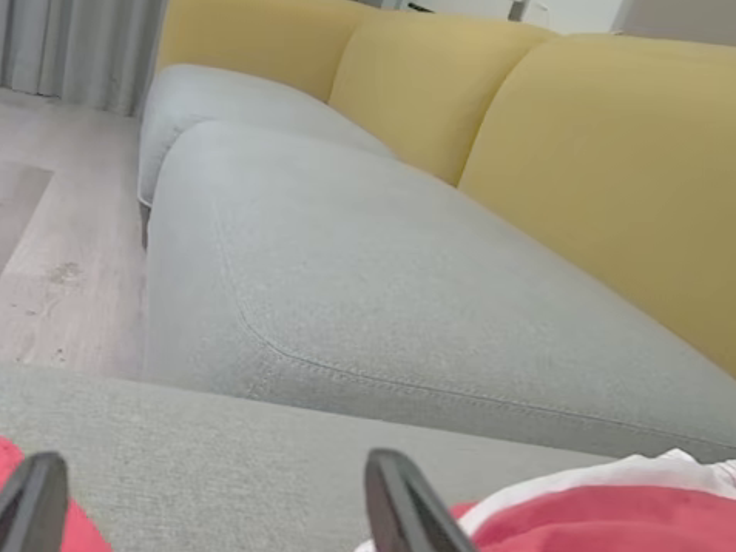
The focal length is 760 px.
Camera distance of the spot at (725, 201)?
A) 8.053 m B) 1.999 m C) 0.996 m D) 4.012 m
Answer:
C
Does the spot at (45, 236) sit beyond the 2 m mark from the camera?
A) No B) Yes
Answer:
A
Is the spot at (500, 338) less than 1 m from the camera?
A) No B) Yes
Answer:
B
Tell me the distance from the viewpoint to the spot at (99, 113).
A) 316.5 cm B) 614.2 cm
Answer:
A
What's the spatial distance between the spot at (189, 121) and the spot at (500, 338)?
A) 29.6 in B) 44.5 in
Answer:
B
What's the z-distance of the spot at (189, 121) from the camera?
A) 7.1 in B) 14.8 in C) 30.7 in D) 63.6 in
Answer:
D
